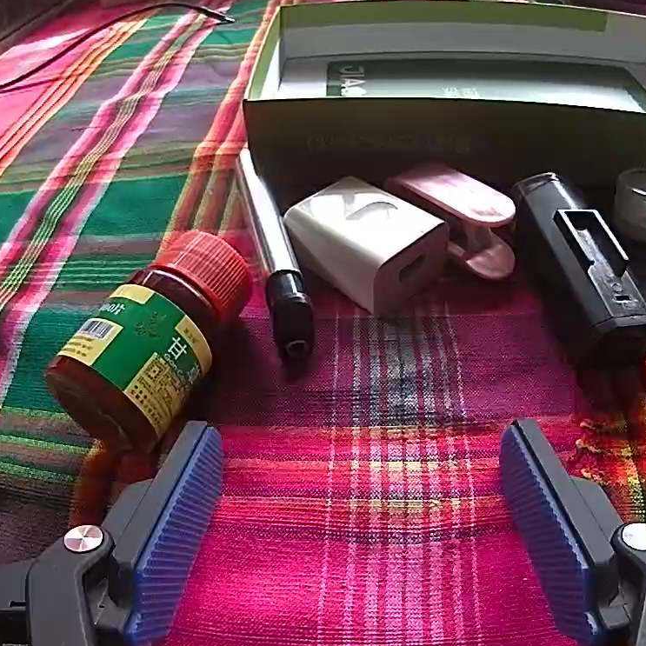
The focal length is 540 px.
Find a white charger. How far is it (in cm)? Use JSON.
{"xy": [369, 243], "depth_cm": 14.7}
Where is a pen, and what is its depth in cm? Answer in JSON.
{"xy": [278, 260], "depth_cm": 14.1}
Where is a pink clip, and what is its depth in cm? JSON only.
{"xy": [465, 216], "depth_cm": 15.1}
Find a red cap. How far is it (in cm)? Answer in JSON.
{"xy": [207, 274], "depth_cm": 13.2}
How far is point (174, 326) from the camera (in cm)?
11.9
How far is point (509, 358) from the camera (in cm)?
14.3
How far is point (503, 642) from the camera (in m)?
0.091
